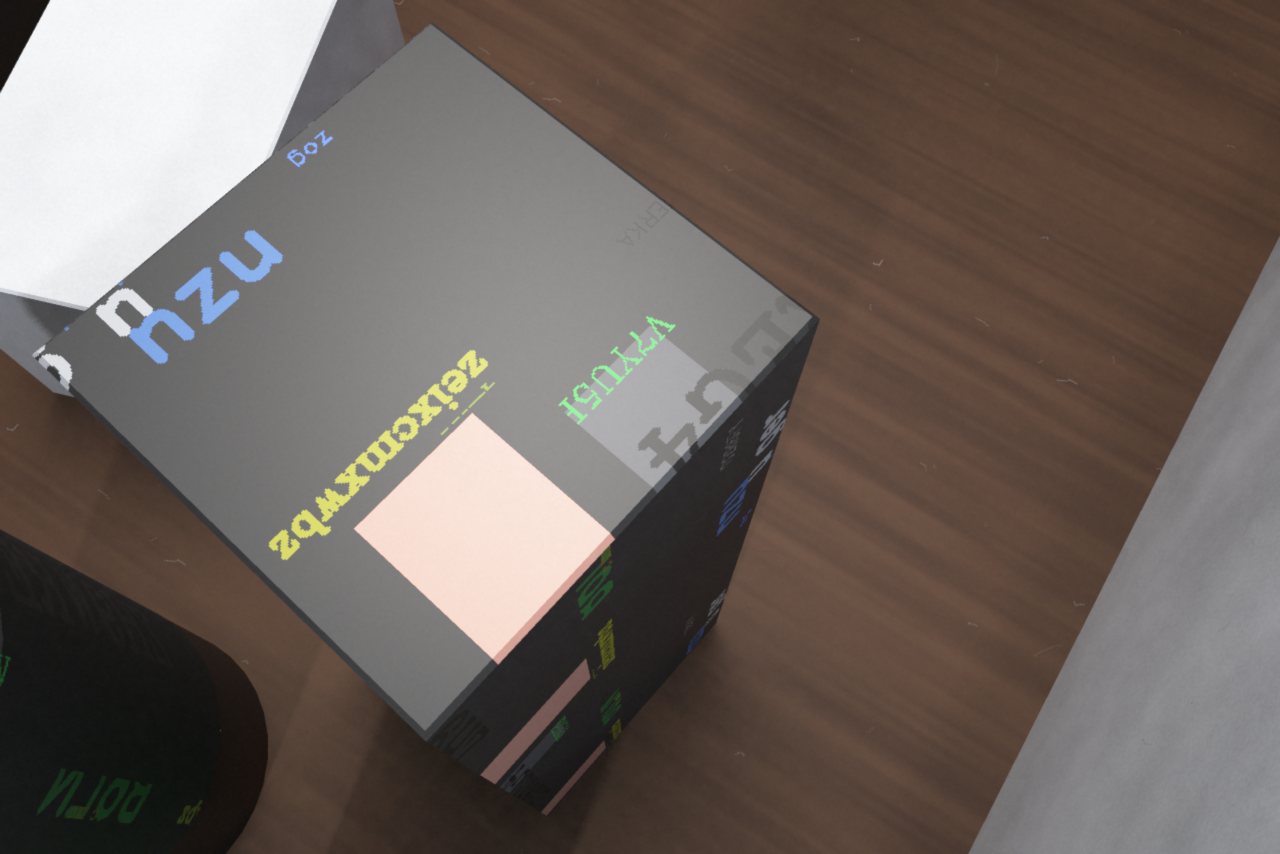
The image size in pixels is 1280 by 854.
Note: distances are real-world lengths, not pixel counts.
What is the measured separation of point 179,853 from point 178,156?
176mm

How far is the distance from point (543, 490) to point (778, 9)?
326 mm

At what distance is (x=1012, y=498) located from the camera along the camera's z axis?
1.142 feet

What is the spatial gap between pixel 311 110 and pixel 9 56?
13.5 cm

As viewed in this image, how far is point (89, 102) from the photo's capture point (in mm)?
303

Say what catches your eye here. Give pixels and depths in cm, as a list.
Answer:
- box [459, 407]: 14.3 cm

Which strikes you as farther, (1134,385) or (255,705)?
(1134,385)

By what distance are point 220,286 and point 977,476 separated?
259mm

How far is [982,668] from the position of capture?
32.9 centimetres

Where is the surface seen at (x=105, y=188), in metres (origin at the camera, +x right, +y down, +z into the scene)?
(-0.138, -0.062, 0.293)

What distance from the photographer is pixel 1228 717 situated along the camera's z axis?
7.93 inches

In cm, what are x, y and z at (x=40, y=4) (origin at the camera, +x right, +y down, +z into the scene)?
(-20.2, -14.2, 38.2)

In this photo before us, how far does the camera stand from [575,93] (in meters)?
0.402

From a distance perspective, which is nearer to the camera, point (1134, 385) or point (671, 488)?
point (671, 488)

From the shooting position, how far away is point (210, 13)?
0.313m

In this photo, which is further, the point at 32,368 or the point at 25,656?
the point at 32,368

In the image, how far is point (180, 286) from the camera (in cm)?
14.9

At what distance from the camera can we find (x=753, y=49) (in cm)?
40.9
